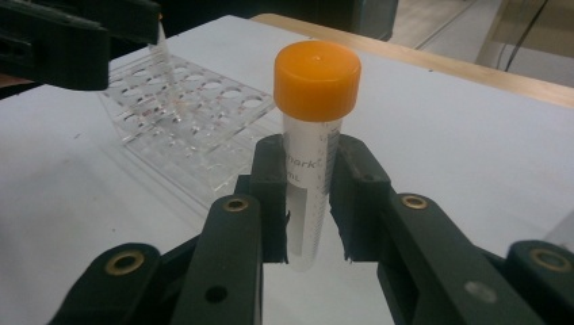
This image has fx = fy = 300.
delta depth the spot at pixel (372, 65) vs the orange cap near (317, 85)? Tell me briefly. It's 35.9 cm deeper.
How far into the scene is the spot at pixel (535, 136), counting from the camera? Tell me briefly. Roughly 29.7 cm from the viewpoint.
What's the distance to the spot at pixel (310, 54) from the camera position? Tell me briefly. I'd estimate 6.2 cm.
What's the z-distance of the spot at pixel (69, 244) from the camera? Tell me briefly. 22.3 cm, roughly.
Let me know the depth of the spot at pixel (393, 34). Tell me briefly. Estimated at 221.9 cm.
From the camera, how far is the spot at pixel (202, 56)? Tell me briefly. Around 45.3 cm.
